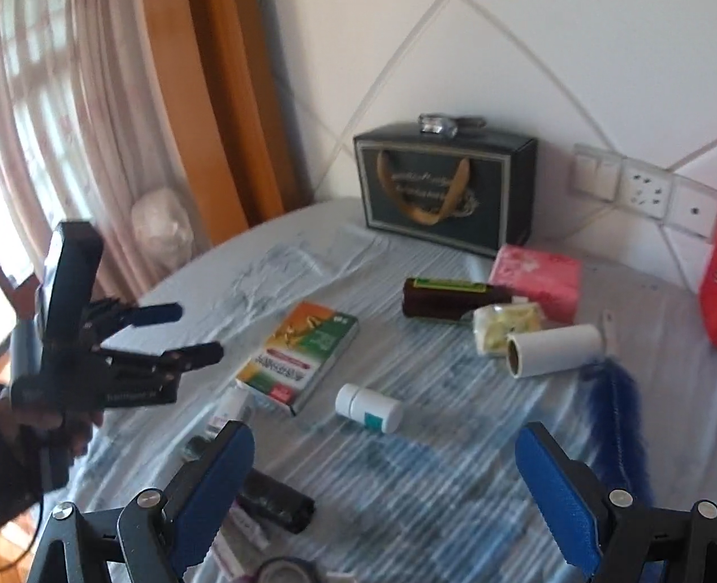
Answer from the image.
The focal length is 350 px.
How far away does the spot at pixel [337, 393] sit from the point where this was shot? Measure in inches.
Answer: 12.9
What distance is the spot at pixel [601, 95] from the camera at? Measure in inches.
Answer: 13.4
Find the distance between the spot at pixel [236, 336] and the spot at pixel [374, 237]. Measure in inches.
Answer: 11.4
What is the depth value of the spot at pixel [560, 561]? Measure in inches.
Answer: 6.8
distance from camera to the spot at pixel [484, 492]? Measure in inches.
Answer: 9.5
